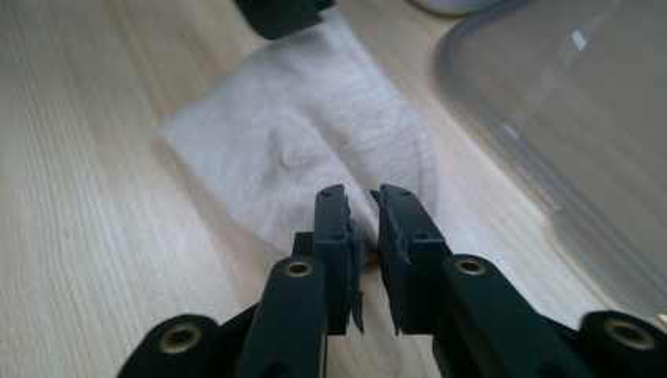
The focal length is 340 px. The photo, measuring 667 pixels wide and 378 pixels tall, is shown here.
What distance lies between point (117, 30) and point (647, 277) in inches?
10.08

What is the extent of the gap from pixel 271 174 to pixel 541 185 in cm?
10.9

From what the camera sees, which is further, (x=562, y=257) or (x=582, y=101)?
(x=582, y=101)

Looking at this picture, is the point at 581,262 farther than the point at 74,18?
No

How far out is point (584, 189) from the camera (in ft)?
0.452

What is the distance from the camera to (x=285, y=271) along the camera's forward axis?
0.061 metres

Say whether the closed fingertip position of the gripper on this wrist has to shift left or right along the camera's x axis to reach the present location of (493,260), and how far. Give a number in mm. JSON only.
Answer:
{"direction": "right", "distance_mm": 50}

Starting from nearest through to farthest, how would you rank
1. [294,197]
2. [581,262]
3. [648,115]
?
1. [294,197]
2. [581,262]
3. [648,115]

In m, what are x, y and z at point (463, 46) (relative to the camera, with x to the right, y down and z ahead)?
(0.065, -0.071, 0.169)

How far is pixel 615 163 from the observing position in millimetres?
143

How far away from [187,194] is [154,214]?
14 mm

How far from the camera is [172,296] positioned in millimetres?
119

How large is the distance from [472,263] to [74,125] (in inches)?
6.64

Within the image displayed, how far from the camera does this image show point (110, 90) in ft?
0.515

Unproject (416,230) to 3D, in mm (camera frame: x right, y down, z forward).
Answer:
(17, 9, 69)

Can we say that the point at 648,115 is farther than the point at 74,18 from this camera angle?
No

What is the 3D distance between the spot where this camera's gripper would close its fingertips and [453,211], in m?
0.044

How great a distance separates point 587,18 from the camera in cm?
17.9

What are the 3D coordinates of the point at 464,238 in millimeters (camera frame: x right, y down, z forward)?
(50, 19, 129)

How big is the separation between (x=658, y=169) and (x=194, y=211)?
0.626ft

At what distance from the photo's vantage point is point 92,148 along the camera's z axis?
0.471 feet

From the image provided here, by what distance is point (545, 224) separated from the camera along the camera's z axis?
13.2cm

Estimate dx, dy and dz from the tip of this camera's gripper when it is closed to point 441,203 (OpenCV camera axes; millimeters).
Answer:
(34, -1, 23)

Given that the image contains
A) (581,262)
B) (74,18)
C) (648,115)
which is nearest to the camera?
(581,262)

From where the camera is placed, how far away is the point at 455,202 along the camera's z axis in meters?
0.135

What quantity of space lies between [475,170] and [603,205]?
0.166 feet

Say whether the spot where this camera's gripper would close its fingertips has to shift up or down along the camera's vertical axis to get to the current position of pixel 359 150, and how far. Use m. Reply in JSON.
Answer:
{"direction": "up", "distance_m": 0.019}
